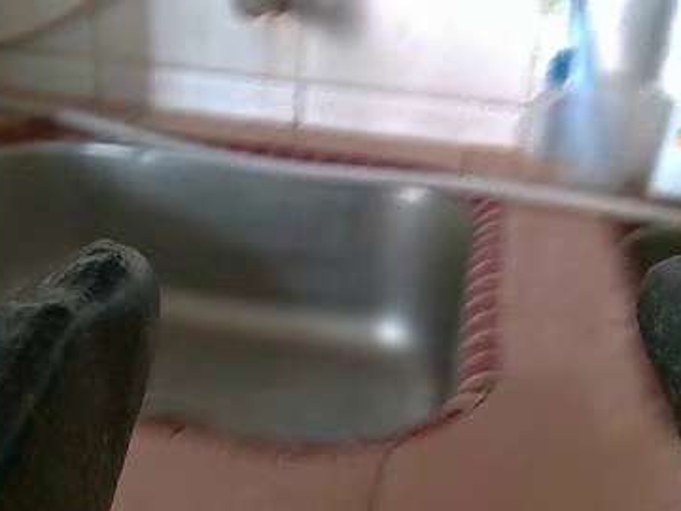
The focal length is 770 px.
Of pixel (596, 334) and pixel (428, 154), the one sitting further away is pixel (428, 154).
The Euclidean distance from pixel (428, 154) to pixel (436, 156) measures 0.7 cm.
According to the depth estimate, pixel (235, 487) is 25.3 cm from the camera.
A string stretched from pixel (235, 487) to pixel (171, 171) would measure 37.7 cm.
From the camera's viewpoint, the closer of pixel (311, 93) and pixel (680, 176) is pixel (680, 176).
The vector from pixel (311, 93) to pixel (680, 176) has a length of 29.3 cm.
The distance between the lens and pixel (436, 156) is 58.9 cm.
